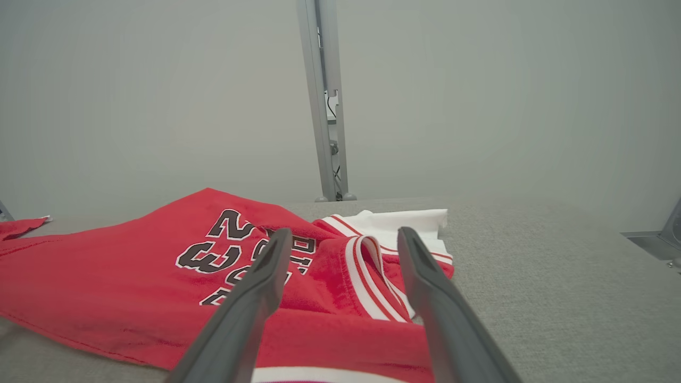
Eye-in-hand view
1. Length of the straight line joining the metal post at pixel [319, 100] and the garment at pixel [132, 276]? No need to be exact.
492 mm
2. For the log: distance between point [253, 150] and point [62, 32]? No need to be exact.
464 mm
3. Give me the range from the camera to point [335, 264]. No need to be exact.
210 mm
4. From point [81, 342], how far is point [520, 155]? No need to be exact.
824 mm
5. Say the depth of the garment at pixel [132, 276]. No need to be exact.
261 mm
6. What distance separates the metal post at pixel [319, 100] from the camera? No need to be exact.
599 mm
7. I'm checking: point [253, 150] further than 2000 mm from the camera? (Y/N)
N
